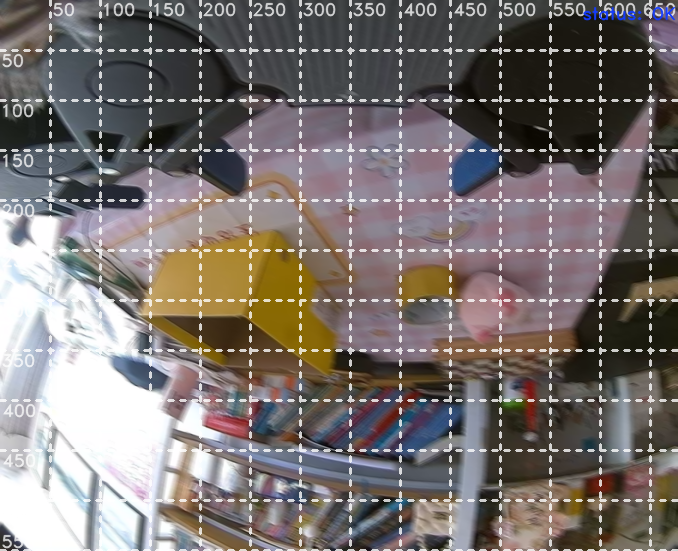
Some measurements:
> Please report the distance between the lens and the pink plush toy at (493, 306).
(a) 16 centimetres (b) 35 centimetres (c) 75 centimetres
b
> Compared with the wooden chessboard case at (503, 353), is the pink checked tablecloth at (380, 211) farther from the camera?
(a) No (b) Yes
a
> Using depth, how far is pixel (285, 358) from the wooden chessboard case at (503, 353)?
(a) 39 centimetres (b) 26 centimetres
a
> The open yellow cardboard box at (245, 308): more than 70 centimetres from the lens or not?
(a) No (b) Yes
a
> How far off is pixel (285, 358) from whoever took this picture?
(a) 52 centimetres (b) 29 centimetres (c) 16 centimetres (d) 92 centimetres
a
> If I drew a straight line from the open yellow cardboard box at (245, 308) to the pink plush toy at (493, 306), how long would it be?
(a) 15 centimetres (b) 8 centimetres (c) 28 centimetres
c
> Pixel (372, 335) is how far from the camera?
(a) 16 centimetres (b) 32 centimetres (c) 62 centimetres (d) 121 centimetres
c
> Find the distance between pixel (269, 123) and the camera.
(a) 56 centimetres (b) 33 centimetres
b
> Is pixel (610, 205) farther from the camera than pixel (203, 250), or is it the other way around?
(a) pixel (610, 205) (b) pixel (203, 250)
b
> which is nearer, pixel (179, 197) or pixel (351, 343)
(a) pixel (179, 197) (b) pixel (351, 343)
a
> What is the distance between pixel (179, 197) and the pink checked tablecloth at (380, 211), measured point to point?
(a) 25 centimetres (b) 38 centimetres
a
